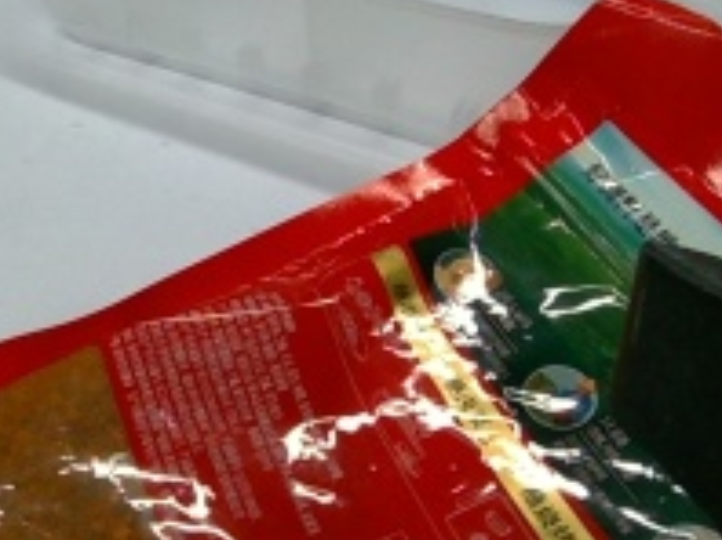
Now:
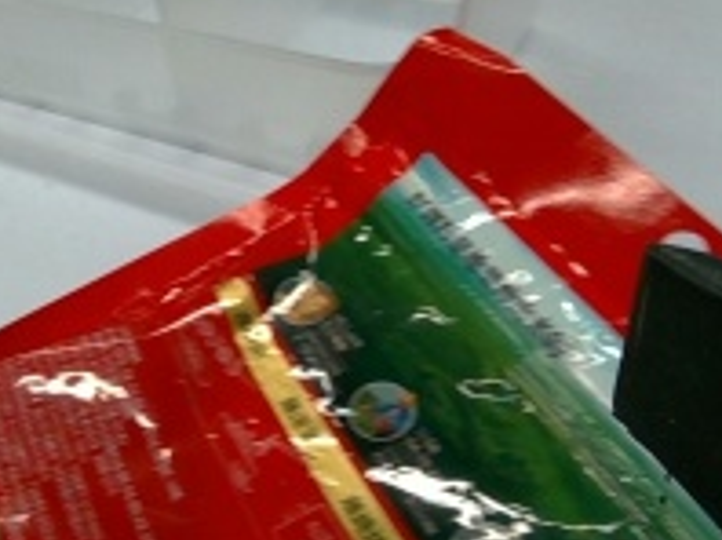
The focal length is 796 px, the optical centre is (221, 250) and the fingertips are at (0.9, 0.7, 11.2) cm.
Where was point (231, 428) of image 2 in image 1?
[393, 407]
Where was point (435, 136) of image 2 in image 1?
[618, 104]
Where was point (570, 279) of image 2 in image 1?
out of view
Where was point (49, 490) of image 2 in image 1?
[201, 462]
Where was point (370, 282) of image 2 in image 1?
[539, 258]
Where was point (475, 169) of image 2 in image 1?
[665, 141]
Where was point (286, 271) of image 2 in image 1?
[445, 243]
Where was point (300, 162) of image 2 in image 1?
[447, 128]
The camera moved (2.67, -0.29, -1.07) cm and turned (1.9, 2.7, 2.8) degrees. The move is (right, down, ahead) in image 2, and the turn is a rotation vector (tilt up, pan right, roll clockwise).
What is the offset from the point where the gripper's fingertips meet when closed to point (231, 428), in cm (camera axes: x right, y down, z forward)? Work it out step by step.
Same point in image 1: (393, 407)
Lens distortion: small
Corrected for the turn = (393, 407) rotated by (-1.9, -2.7, -2.8) degrees = (363, 425)
Disparity in x = 363 - 231 = 132 px
Pixels from centre = 363 - 221 = 142 px
Depth = (focal length × move right - pixels from centre × move ahead) / disparity = (796 × 2.67 - 142 × (-1.07)) / 132 = (2125.32 - (-151.94)) / 132 = 2277.26 / 132 = 17.3 cm
Right of the camera = (x - centre x) × depth / focal length = (231 - 221) × 17.3 / 796 = 0.2 cm
Down from the camera = (y - centre y) × depth / focal length = (428 - 250) × 17.3 / 796 = 3.9 cm
From the fingertips = (right, down, depth) - fingertips = (0.2, 3.9, 17.3) - (0.9, 0.7, 11.2) = (-0.7, 3.2, 6.1) cm
If I closed now, would that point be between the fingertips? no
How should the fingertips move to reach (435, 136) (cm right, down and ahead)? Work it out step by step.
Same point in image 1: (618, 104)
Lens distortion: small
Corrected for the turn = (618, 104) rotated by (-1.9, -2.7, -2.8) degrees = (563, 116)
Disparity in x = 563 - 435 = 128 px
Pixels from centre = 563 - 221 = 342 px
Depth = (focal length × move right - pixels from centre × move ahead) / disparity = (796 × 2.67 - 342 × (-1.07)) / 128 = (2125.32 - (-365.94)) / 128 = 2491.26 / 128 = 19.5 cm
Right of the camera = (x - centre x) × depth / focal length = (435 - 221) × 19.5 / 796 = 5.2 cm
Down from the camera = (y - centre y) × depth / focal length = (136 - 250) × 19.5 / 796 = -2.8 cm
From the fingertips = (right, down, depth) - fingertips = (5.2, -2.8, 19.5) - (0.9, 0.7, 11.2) = (4.3, -3.5, 8.3) cm
If I closed now, would that point be between the fingertips? no
